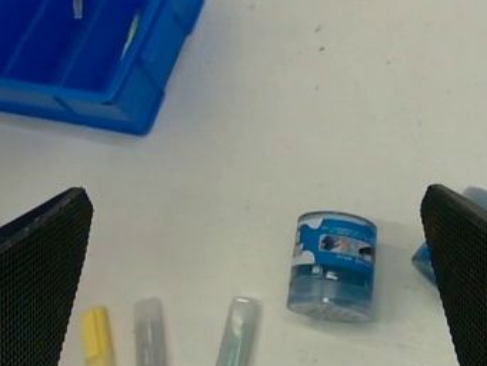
Counting only the direction the gripper points, the pen @ (96, 325) is ahead of the jaw tips by 10 centimetres.
The lateral move that lines the hand up with the pen @ (96, 325) is 15 centimetres left.
